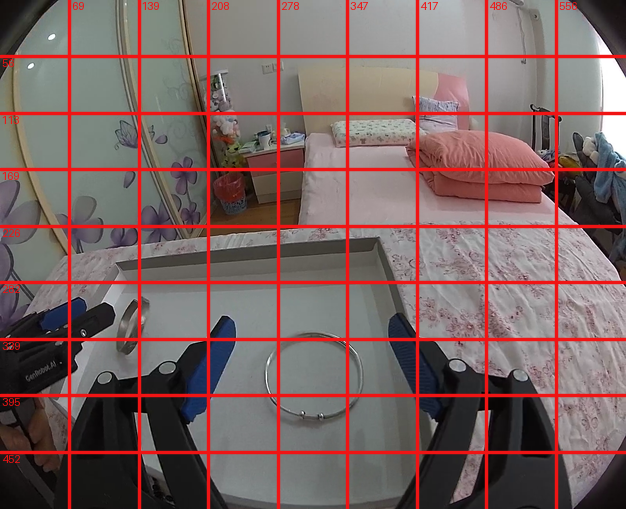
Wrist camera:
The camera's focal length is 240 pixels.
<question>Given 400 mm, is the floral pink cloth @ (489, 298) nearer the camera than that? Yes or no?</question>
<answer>Yes</answer>
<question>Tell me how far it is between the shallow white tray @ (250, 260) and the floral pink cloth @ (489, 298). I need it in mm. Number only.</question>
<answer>241</answer>
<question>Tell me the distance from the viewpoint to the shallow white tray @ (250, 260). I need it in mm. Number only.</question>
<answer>237</answer>
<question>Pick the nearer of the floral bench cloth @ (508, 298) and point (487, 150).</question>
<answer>floral bench cloth @ (508, 298)</answer>
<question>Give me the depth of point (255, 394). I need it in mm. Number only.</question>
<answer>151</answer>
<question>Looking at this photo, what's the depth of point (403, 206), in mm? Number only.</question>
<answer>905</answer>
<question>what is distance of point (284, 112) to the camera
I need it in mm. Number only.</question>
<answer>1802</answer>
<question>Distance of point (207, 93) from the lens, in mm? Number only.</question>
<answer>1508</answer>
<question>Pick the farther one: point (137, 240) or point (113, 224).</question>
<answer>point (137, 240)</answer>
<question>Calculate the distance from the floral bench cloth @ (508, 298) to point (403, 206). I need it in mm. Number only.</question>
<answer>782</answer>
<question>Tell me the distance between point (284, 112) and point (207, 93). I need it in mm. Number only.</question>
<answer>689</answer>
